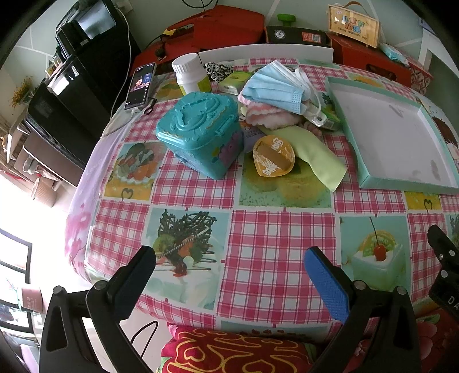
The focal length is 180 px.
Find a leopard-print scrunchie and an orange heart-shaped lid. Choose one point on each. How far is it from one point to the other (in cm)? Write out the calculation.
Leopard-print scrunchie: at (217, 70), depth ≈ 30.8 cm
Orange heart-shaped lid: at (273, 156), depth ≈ 19.5 cm
Difference across the image ≈ 23.9 cm
Depth difference = 30.8 − 19.5 = 11.3 cm
Distance = √(difference across the image² + depth difference²) = √(23.9² + 11.3²) = 26.4 cm
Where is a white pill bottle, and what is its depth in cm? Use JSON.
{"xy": [190, 75], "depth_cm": 24.7}
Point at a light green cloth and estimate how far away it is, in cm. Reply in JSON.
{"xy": [318, 151], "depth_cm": 17.7}
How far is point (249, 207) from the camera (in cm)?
20.5
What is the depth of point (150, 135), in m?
0.299
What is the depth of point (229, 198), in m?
0.215
